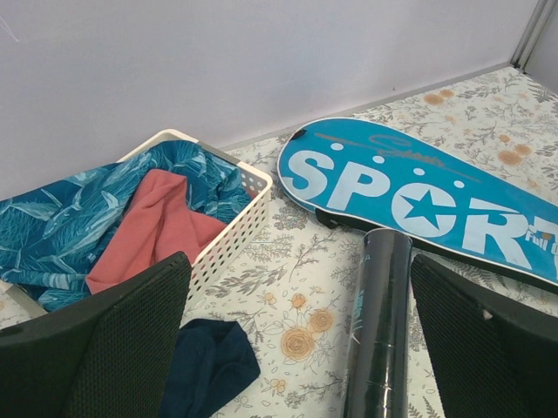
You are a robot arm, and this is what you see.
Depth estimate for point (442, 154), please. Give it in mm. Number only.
605
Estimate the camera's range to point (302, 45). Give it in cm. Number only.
62.0
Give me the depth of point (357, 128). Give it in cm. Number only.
65.7
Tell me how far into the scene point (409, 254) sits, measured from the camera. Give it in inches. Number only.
17.5
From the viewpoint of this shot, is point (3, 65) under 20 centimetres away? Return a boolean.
false
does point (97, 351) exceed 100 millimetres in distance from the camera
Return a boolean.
false
